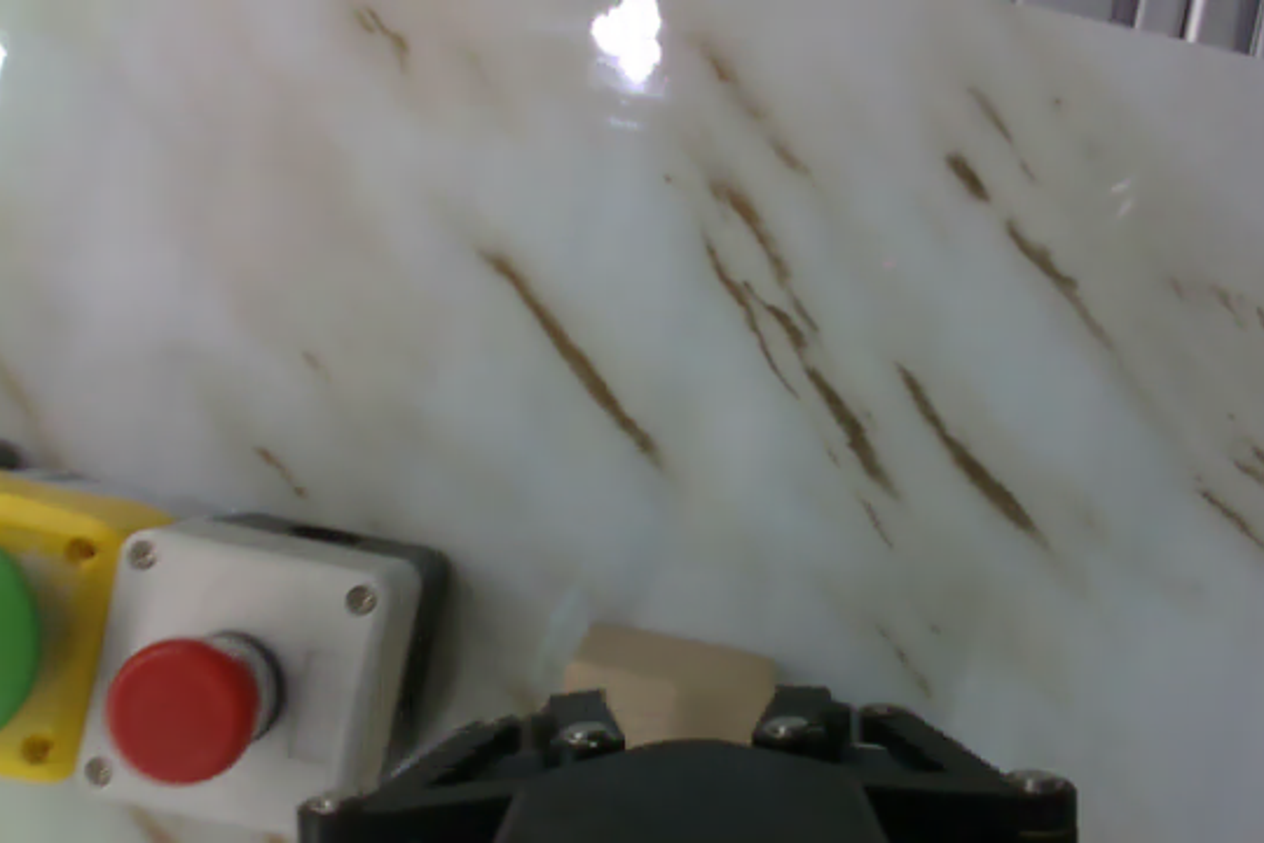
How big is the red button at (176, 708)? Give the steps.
True size ≈ 3.4 cm
Edge pixels: (115, 678), (247, 744)
Size in pixels = √((247 - 115)² + (744 - 678)²) = 148 px
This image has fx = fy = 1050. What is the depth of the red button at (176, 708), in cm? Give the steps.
Distance = focal length × true size / size in pixels = 1050 × 3.4 / 148 = 24.1 cm
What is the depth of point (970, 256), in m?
0.345
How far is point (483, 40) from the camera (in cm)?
34.6
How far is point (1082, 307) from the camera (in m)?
0.345
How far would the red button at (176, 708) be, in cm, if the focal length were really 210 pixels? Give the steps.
Distance = focal length × true size / size in pixels = 210 × 3.4 / 148 = 4.8 cm
